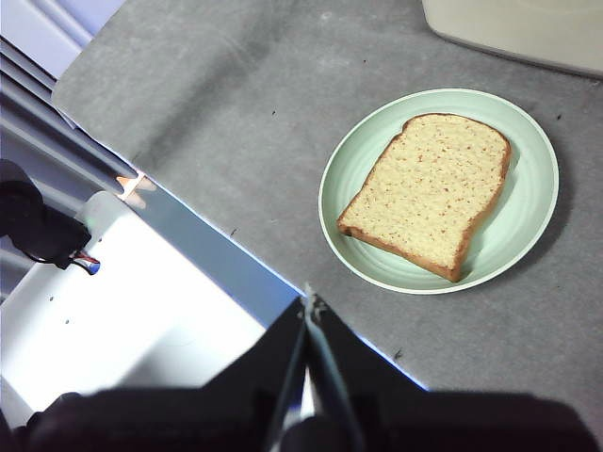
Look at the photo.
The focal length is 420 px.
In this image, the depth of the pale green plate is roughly 0.35 m.
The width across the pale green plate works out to 0.20 m.
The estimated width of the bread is 0.11 m.
